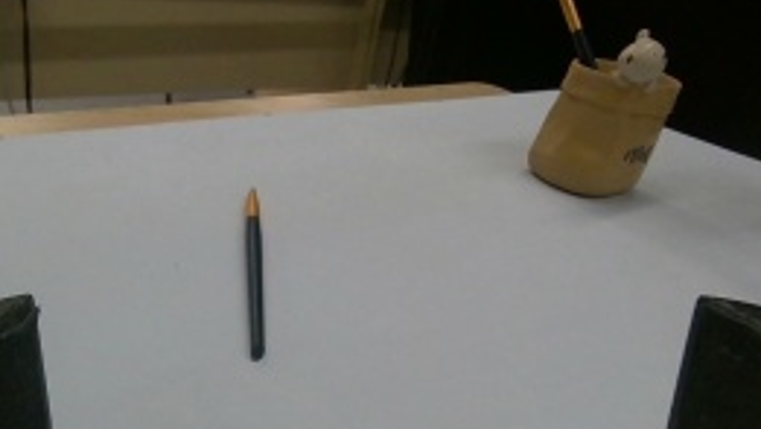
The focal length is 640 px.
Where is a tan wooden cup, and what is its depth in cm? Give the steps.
Position in the image: (593, 144)
Edges: (556, 103), (650, 149)
Size in the image = sqrt((650 - 556)^2 + (149 - 103)^2) = 105 px
Real size: about 7.0 cm
Depth = focal length * real size / size in the image = 640 * 7.0 / 105 = 42.7 cm
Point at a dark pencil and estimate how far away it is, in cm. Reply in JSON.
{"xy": [252, 205], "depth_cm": 33.9}
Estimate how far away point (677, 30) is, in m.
1.064
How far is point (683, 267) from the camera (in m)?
0.365
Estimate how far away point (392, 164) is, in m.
0.443
